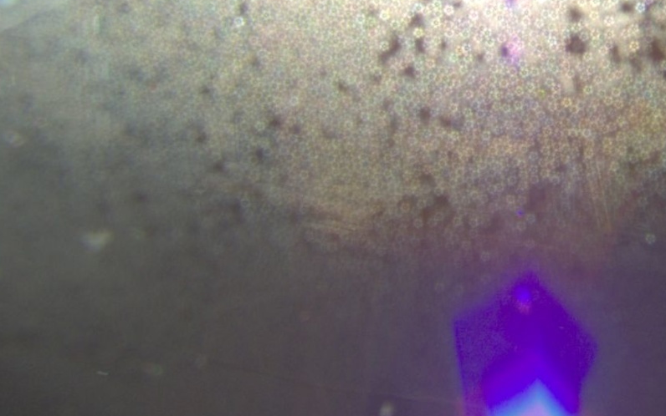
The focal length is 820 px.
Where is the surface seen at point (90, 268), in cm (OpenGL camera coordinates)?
(-188, -44, -727)

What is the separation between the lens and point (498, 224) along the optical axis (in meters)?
8.19

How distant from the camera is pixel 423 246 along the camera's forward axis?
7.32 m

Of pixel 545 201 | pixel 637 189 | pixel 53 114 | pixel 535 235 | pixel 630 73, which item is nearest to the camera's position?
pixel 637 189

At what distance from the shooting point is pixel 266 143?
1607cm

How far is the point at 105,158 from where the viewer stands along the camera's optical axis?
18729mm

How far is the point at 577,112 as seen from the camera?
8.89 meters

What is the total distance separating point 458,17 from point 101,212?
6335 millimetres

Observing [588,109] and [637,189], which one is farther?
[588,109]

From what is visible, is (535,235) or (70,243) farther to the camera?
(70,243)

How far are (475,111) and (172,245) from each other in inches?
133

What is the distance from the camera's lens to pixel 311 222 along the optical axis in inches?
319

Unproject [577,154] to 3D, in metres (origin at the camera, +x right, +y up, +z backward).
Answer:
(2.69, 0.55, -8.79)

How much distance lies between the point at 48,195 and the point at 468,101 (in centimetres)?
690

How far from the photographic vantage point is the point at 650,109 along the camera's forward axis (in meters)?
7.04

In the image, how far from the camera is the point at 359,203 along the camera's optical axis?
8170mm

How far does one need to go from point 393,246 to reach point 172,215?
3.32 m

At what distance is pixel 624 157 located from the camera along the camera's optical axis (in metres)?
7.26

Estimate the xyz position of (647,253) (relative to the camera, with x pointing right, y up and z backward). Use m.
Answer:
(2.54, -0.38, -6.41)

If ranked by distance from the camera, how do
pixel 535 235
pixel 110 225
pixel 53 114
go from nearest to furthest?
pixel 535 235 → pixel 110 225 → pixel 53 114

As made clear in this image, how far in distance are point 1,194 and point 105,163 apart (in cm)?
485

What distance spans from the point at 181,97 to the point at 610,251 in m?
17.6

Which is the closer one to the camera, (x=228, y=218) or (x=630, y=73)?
(x=630, y=73)
